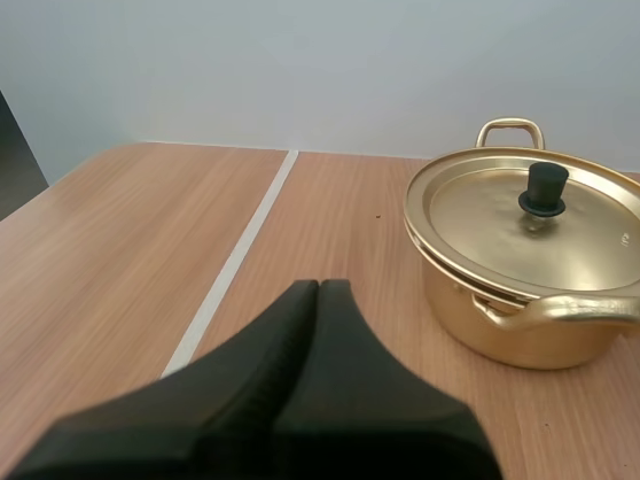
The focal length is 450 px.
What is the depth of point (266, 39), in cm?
45.2
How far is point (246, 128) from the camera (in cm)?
51.4
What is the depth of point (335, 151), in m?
0.518
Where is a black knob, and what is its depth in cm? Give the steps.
Location: (544, 187)
Endpoints: (540, 216), (547, 162)
Apparent size = √((547 − 540)² + (216 − 162)²) = 54 px
True size ≈ 3.4 cm
Depth = focal length × true size ÷ apparent size = 450 × 3.4 ÷ 54 = 28.3 cm
